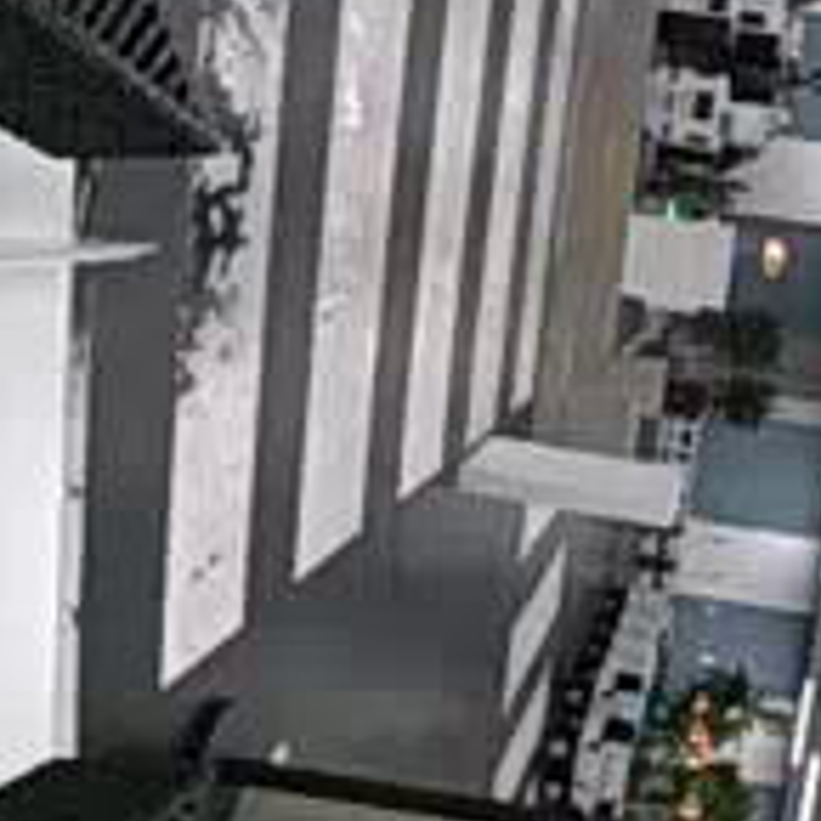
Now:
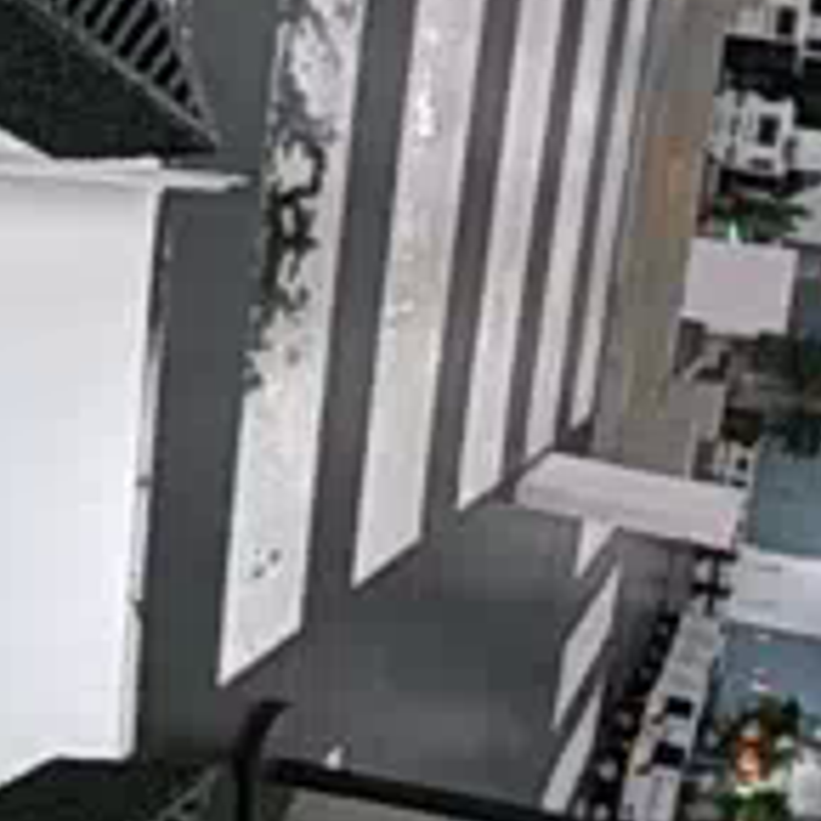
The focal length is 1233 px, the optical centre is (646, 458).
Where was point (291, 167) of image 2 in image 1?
[218, 165]
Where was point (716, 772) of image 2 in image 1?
[667, 745]
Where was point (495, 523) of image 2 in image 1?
[436, 511]
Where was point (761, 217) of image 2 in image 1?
[699, 193]
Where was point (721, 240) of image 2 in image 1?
[659, 216]
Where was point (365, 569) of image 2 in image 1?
[306, 563]
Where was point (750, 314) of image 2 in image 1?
[689, 290]
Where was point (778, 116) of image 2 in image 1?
[713, 91]
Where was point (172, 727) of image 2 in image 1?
[112, 731]
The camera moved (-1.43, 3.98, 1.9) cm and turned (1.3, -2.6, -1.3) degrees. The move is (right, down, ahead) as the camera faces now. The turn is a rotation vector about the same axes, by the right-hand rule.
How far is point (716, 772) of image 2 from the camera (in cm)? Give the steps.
Same point in image 1: (667, 745)
Lens distortion: small
With the camera's turn undone = (667, 745) rotated by (-1.3, 2.6, 1.3) degrees = (716, 776)
Parallax in y = 776 - 772 = 4 px, too small to triangulate
Depth by eye: about 1085.7 cm
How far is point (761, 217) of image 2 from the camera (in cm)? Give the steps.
Same point in image 1: (699, 193)
Lens distortion: small
With the camera's turn undone = (699, 193) rotated by (-1.3, 2.6, 1.3) degrees = (761, 223)
Parallax in y = 223 - 217 = 6 px, too small to triangulate
Depth by eye: about 986.5 cm
